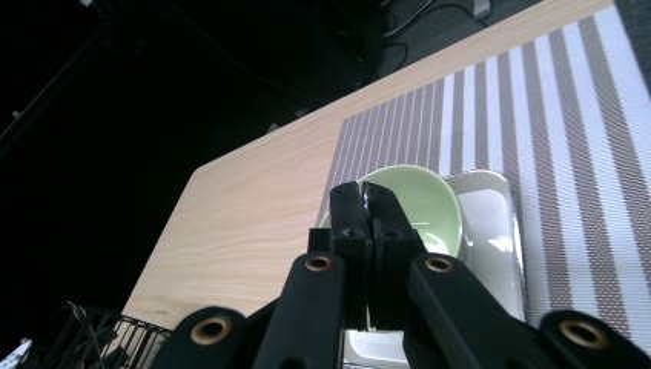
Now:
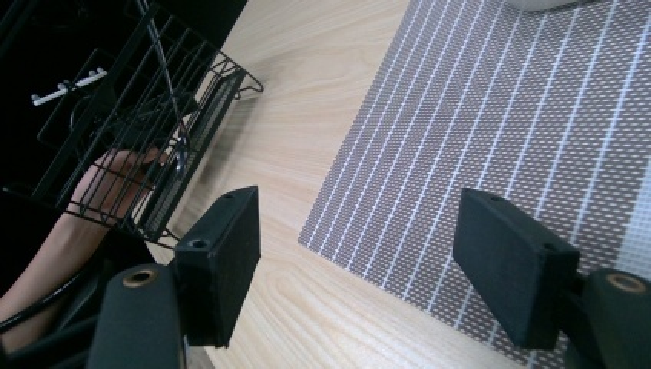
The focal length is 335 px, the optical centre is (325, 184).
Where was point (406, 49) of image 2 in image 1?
hidden
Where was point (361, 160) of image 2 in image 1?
out of view
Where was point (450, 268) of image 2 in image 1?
out of view
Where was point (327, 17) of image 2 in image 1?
[239, 283]
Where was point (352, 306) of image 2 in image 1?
out of view
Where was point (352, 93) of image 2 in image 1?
out of view
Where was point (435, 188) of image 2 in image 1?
out of view
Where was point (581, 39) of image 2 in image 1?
out of view
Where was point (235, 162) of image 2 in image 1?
out of view
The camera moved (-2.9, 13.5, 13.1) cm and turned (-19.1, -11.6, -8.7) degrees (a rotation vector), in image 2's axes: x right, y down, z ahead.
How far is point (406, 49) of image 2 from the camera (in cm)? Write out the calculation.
Same point in image 1: hidden, so can't triangulate
Depth by eye ≈ 21.9 cm
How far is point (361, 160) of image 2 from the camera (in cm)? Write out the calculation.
Same point in image 1: out of view, so can't triangulate
Depth by eye ≈ 20.3 cm
